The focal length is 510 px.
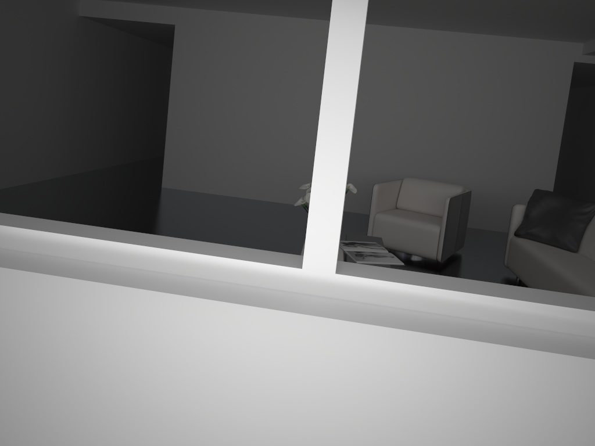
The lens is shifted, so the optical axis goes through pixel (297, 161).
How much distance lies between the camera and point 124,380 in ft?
5.44

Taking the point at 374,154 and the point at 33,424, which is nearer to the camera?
the point at 33,424

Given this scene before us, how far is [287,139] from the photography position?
22.8 feet

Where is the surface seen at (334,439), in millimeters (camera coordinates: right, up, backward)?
(116, -862, -1586)

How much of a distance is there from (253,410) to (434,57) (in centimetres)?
576

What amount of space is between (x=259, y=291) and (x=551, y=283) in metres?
3.24

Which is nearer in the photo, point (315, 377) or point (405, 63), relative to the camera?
point (315, 377)

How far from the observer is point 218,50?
6.95 metres

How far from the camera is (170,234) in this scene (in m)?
4.83

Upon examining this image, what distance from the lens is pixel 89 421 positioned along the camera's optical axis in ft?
5.54

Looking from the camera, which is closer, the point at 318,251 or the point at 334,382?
the point at 318,251

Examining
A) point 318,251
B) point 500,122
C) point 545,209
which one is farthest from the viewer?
point 500,122

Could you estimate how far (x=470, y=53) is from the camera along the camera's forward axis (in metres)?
6.55

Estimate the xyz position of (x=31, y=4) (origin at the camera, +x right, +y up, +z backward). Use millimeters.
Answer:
(-3190, 1885, -6127)

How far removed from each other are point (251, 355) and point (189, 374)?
0.71 ft

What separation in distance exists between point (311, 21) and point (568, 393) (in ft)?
19.3

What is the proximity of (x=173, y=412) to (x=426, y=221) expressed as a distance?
359cm

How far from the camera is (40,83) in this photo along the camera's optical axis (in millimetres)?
6497

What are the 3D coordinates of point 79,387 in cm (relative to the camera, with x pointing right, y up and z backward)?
(-72, -74, -168)

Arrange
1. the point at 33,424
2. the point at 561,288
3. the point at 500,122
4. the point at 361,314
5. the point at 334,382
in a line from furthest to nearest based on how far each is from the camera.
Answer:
the point at 500,122
the point at 561,288
the point at 33,424
the point at 334,382
the point at 361,314

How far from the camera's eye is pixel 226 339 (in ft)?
5.25

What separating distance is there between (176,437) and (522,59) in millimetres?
6214

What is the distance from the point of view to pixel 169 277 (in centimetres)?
124
